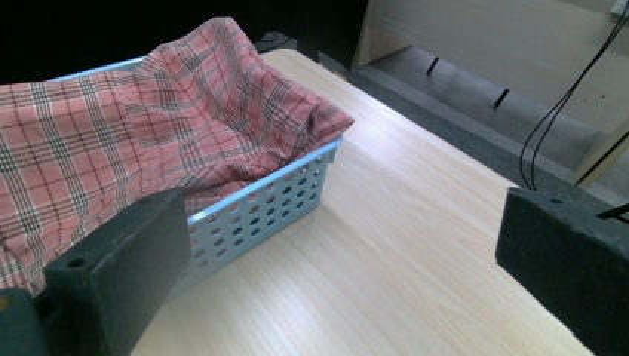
The real-world distance between pixel (198, 251) and pixel (245, 160) is approximately 72 mm.
Comparing how far pixel (198, 251) and pixel (491, 117) are from the camera, the farther is pixel (491, 117).
The camera sees pixel (401, 175) at a depth of 340 mm.
The depth of pixel (119, 177) is 258 mm.
The z-distance from the camera to pixel (313, 42) is 1474 mm.
